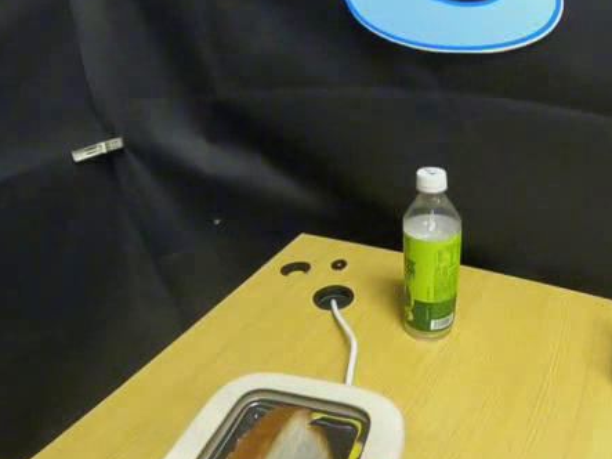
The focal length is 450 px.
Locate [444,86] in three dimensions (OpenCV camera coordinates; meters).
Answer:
(0.183, -0.220, 0.552)

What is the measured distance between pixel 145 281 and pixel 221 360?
463 mm

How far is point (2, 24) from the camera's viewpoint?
0.59 m

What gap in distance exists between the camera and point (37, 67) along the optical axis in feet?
2.20

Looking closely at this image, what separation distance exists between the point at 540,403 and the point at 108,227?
2.610ft

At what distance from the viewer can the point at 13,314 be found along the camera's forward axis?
674mm

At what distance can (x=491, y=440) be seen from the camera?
350 millimetres

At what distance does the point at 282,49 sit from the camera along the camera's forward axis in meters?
0.64

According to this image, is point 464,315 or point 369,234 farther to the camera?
point 369,234

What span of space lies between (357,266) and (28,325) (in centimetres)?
59.6

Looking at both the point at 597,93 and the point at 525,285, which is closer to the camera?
the point at 597,93

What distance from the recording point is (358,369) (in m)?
0.47

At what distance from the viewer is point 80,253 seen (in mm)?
783

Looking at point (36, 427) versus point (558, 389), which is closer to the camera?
point (558, 389)

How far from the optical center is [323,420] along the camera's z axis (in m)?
0.22

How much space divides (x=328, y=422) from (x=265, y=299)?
41.2cm

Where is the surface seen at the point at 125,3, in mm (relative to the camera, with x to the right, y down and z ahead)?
(-310, -503, 701)
